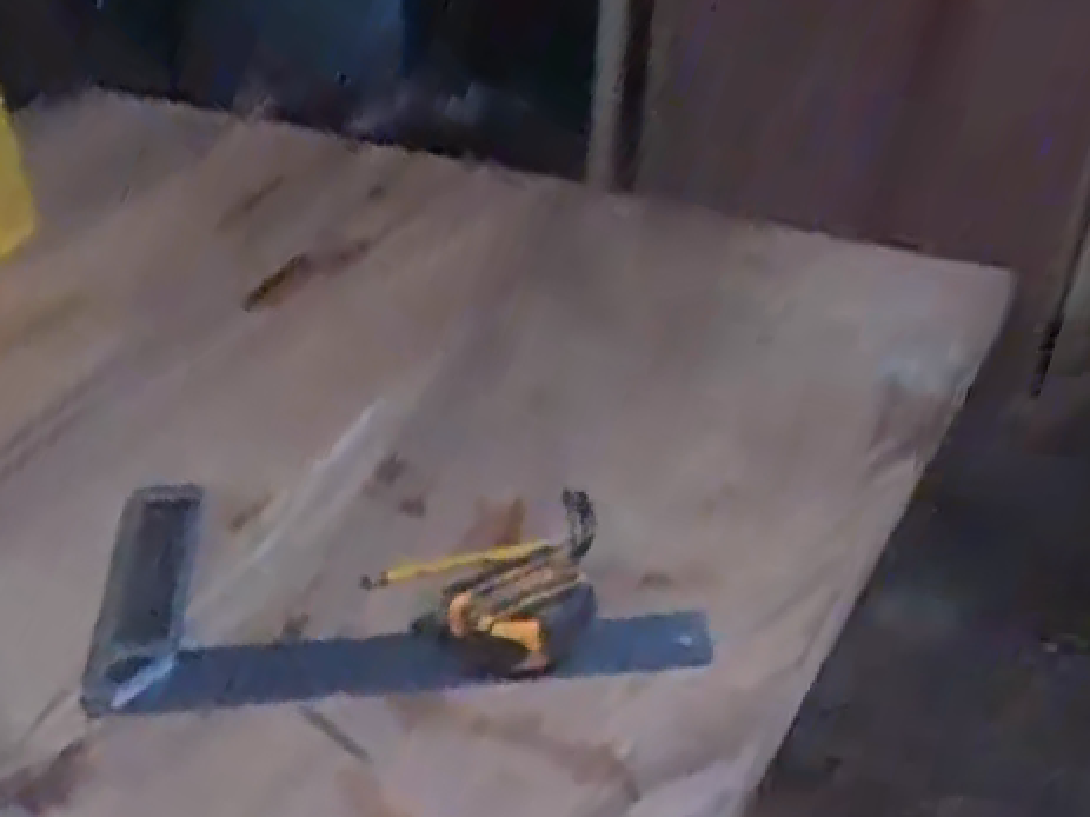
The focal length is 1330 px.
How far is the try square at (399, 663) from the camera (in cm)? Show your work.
Edges: (88, 651), (706, 617)
Actual size ≈ 36.5 cm
Apparent size = sqrt((706 - 88)^2 + (651 - 617)^2) = 619 px
Depth = focal length * actual size / apparent size = 1330 * 36.5 / 619 = 78.4 cm
